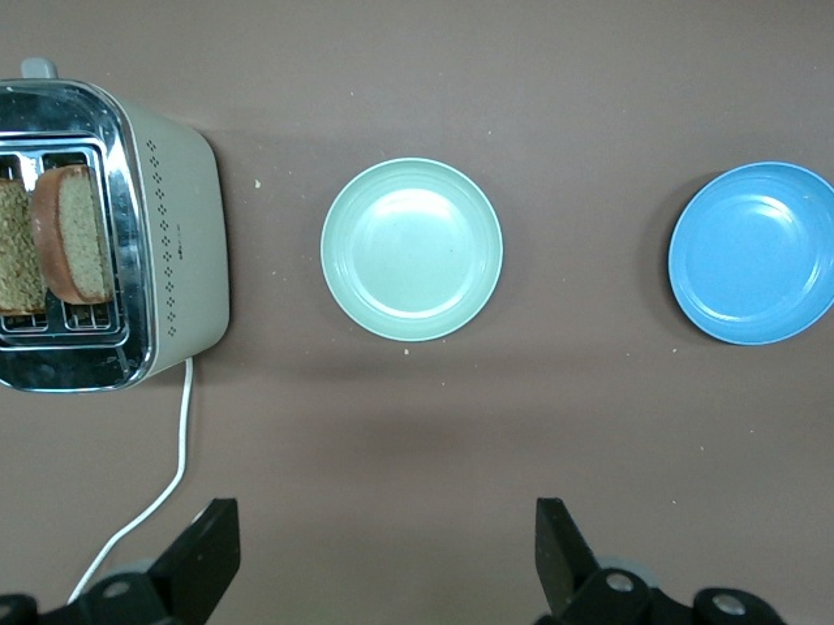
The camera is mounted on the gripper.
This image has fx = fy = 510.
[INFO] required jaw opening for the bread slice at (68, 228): 5 centimetres
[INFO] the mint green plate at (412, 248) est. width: 20 centimetres
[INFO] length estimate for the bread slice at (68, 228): 10 centimetres
